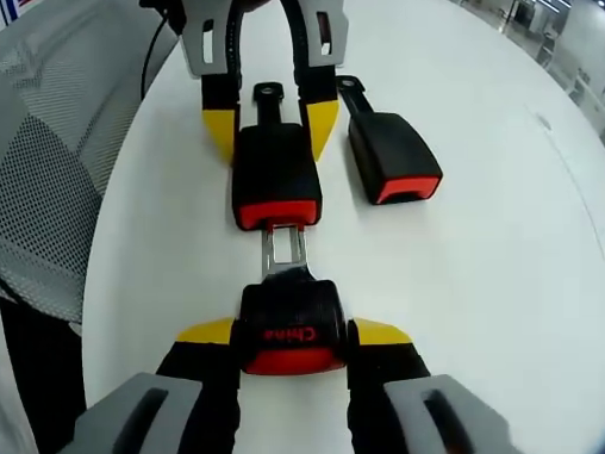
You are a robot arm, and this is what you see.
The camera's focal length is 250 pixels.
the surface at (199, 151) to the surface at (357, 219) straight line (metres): 0.13
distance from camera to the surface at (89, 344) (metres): 0.11
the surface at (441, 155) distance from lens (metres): 0.20
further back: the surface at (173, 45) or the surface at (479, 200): surface at (173, 45)
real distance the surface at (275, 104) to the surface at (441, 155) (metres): 0.16
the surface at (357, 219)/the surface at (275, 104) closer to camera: surface at (357, 219)
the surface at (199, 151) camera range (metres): 0.18
